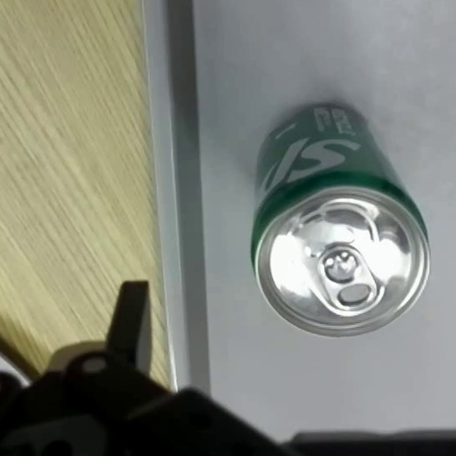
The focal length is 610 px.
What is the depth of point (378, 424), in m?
0.343
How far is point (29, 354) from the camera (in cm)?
35.8
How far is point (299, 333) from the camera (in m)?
0.325
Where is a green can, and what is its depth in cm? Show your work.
Position in the image: (340, 230)
Edge pixels: (254, 269), (400, 182)
Span in the image = √((400 − 254)² + (269 − 182)²) = 170 px
Physical span ≈ 5.3 cm
Depth = focal length × physical span ÷ span in the image = 610 × 5.3 ÷ 170 = 19.0 cm
